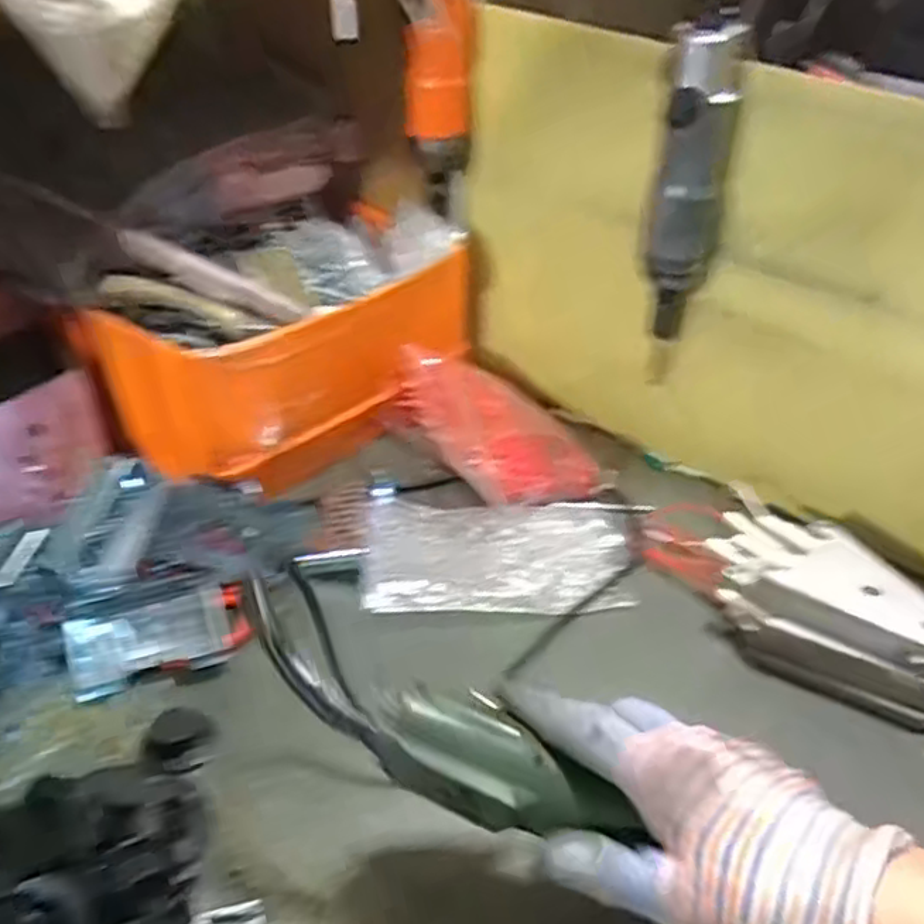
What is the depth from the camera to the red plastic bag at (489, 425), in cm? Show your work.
Edges: (406, 347), (587, 498)
True span across the line of sight ≈ 16.8 cm
Span in pixels = √((587 − 406)² + (498 − 347)²) = 236 px
Focal length ≈ 850 px
Distance = focal length × true span ÷ span in pixels = 850 × 16.8 ÷ 236 = 60.5 cm
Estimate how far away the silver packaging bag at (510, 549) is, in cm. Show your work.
Edges: (361, 553), (629, 556)
True span across the line of sight ≈ 17.3 cm
Span in pixels = √((629 − 361)² + (556 − 553)²) = 268 px
Distance = focal length × true span ÷ span in pixels = 850 × 17.3 ÷ 268 = 54.9 cm
